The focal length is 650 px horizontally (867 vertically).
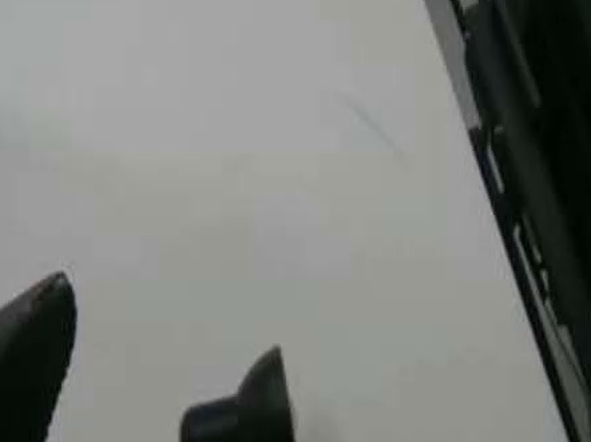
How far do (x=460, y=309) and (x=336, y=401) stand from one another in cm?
19.6

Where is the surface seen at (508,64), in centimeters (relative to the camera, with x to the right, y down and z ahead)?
(34.6, -19.0, 105.2)

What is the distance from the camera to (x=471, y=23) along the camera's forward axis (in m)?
1.091

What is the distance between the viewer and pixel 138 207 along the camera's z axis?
1023mm

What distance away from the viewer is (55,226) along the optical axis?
1050mm

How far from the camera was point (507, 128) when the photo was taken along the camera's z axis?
1.031 metres

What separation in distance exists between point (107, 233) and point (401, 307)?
46.9cm

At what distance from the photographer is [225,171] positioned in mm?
1001

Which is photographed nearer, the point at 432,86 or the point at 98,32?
the point at 432,86

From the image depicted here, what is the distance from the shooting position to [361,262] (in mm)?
930

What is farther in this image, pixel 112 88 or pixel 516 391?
pixel 112 88

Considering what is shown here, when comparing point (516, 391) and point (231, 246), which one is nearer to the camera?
point (516, 391)

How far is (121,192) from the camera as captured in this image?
40.71 inches

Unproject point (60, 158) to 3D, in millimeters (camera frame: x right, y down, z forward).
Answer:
(-391, -79, 1070)

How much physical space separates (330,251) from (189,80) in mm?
318

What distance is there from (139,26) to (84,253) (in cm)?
29.9

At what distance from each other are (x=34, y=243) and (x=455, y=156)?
675mm

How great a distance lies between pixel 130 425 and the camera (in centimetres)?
96.5

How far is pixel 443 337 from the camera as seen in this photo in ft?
2.910

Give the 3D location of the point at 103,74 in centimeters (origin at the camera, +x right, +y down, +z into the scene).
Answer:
(-32.2, -18.5, 108.0)

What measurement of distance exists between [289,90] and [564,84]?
1.414 feet
